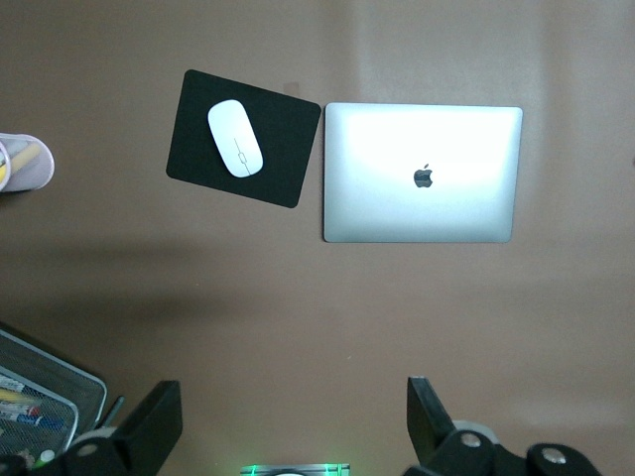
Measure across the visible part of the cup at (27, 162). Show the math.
Physical size: about 8.1 cm
Edges: (27, 135), (27, 189)
Size in pixels = 189 - 135 = 54 px
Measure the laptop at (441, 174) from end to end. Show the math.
Physical size: about 30.2 cm
Edges: (325, 172), (516, 176)
Size in pixels = sqrt((516 - 325)^2 + (176 - 172)^2) = 191 px
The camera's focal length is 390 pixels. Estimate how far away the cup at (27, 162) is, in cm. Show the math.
Distance from the camera = focal length * physical size / size in pixels = 390 * 8.1 / 54 = 58.5 cm
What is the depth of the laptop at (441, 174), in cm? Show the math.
Distance from the camera = focal length * physical size / size in pixels = 390 * 30.2 / 191 = 61.7 cm
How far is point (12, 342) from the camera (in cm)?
58.5
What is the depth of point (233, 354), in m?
0.64
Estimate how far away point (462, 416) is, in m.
0.68
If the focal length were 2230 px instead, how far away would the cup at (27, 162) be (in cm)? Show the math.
Distance from the camera = focal length * physical size / size in pixels = 2230 * 8.1 / 54 = 334.5 cm
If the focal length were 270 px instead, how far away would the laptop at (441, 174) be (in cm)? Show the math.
Distance from the camera = focal length * physical size / size in pixels = 270 * 30.2 / 191 = 42.7 cm
